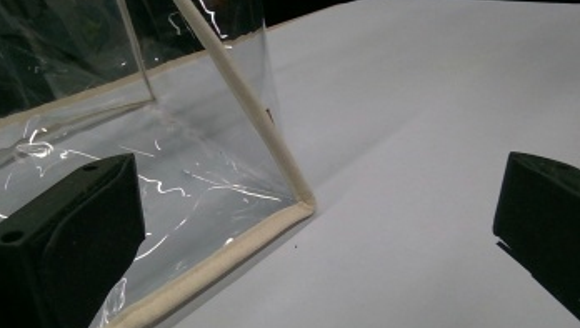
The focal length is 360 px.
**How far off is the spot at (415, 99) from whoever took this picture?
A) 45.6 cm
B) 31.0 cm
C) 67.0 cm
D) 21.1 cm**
B

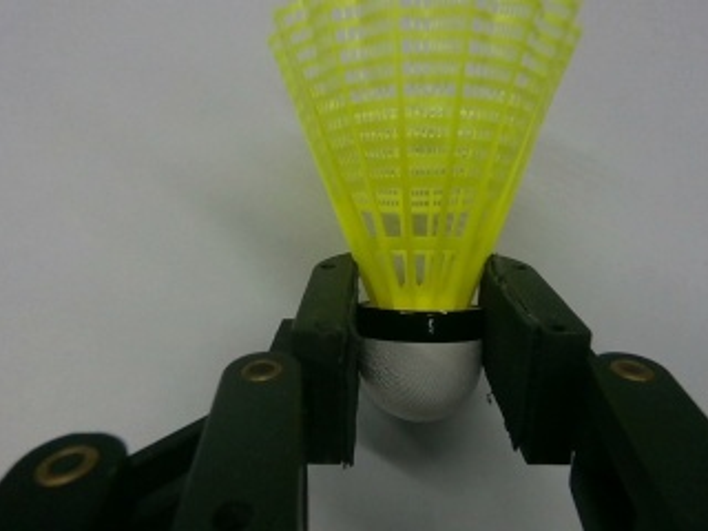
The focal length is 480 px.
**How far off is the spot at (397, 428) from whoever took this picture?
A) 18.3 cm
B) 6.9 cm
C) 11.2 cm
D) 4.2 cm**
C

